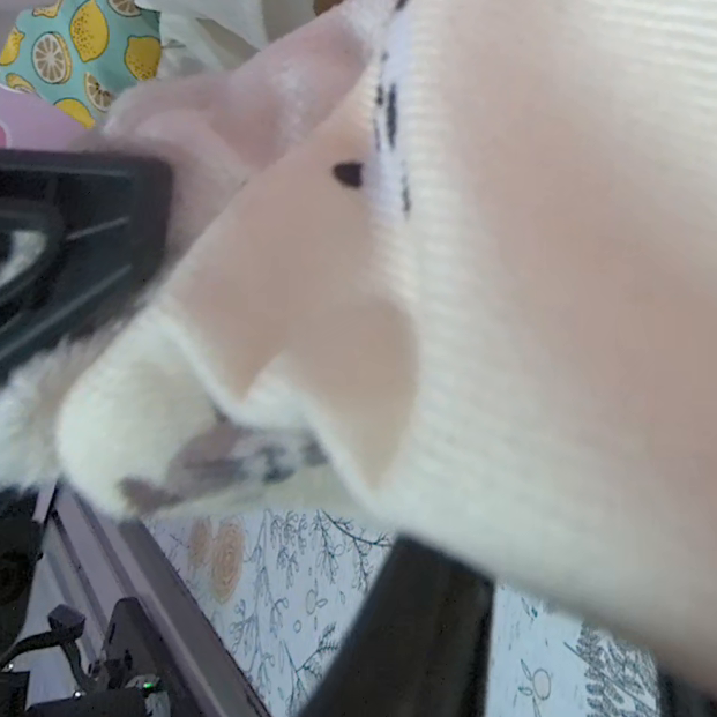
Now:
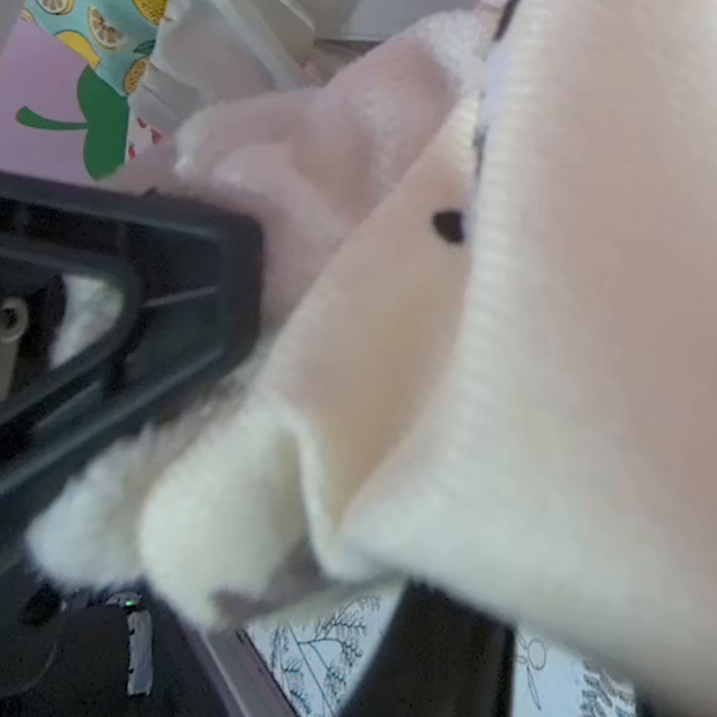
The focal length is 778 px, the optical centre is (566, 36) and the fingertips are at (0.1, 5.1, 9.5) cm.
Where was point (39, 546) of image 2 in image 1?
out of view
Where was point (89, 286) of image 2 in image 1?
[27, 237]
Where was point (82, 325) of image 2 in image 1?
[16, 264]
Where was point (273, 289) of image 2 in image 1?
[179, 221]
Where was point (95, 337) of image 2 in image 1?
[23, 269]
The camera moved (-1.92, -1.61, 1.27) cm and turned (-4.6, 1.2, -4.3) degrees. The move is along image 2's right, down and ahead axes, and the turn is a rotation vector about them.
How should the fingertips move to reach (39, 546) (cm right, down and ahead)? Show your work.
Same point in image 1: out of view, so can't triangulate
Depth: about 8.2 cm
Right of the camera: about -5.6 cm
Down from the camera: about 5.1 cm
From the fingertips = (right, down, depth) - fingertips = (-5.6, 5.1, 8.2) - (0.1, 5.1, 9.5) = (-5.7, 0.0, -1.3) cm
Would closing now pinch that exact spot? no
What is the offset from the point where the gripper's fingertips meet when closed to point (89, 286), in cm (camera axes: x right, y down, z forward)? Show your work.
Same point in image 1: (27, 237)
Lens distortion: small
Corrected for the turn = (27, 237) rotated by (4.6, -1.2, 4.3) degrees = (0, 133)
Parallax in y = 133 - 286 = -153 px
Pixels from centre = 133 - 36 = 97 px
Depth = (focal length * move down - pixels from centre * move ahead) / parallax = (778 * (-1.61) - 97 * 1.27) / (-153) = (-1252.58 - 123.19) / (-153) = -1375.77 / (-153) = 9.0 cm
Right of the camera: about -5.5 cm
Down from the camera: about 2.7 cm
From the fingertips = (right, down, depth) - fingertips = (-5.5, 2.7, 9.0) - (0.1, 5.1, 9.5) = (-5.6, -2.4, -0.5) cm
Would closing now pinch that exact spot? no
